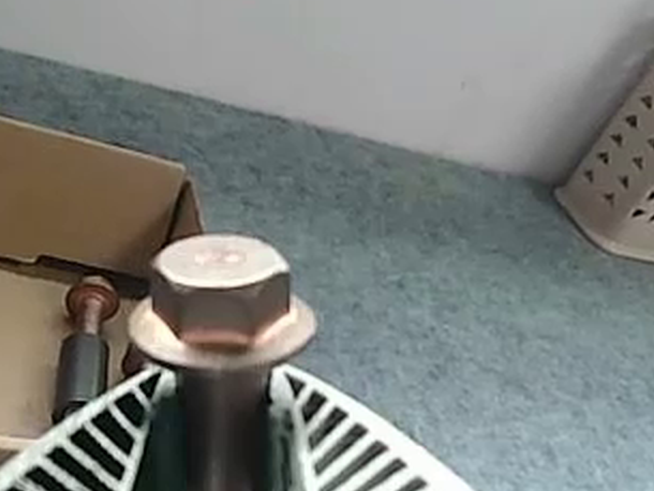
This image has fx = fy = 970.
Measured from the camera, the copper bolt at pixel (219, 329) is 11.1 cm away.
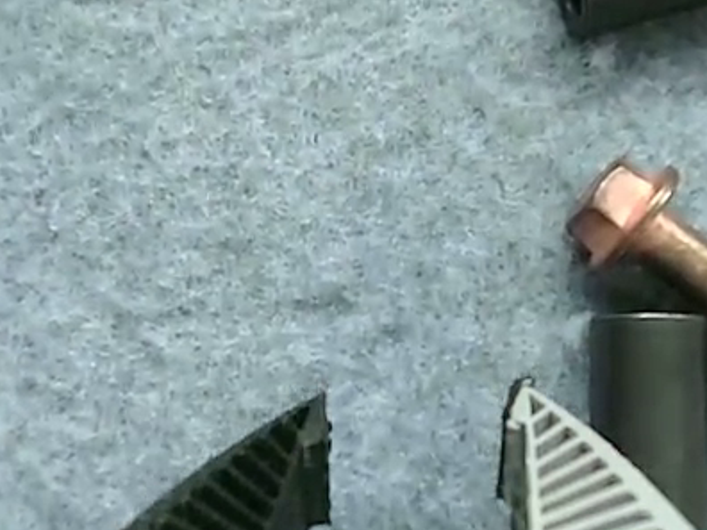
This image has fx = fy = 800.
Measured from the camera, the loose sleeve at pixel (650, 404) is 11.8 cm away.
